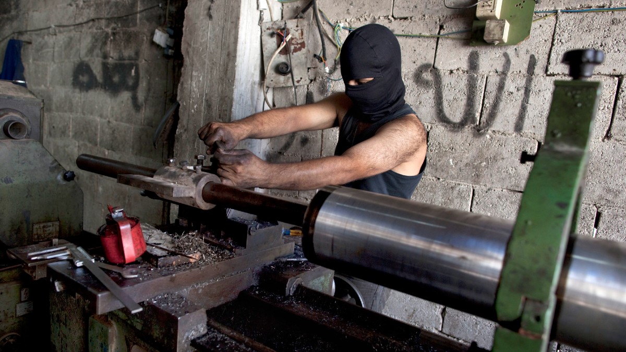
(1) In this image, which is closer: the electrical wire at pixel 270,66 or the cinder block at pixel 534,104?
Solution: The cinder block
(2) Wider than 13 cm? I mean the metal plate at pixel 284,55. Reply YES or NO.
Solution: YES
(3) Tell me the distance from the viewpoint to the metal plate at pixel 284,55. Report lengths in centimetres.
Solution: Approximately 209.5 cm
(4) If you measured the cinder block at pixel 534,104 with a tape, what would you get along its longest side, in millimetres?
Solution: Approximately 416 mm
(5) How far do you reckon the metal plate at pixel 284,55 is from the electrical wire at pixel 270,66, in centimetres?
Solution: Approximately 8.2 cm
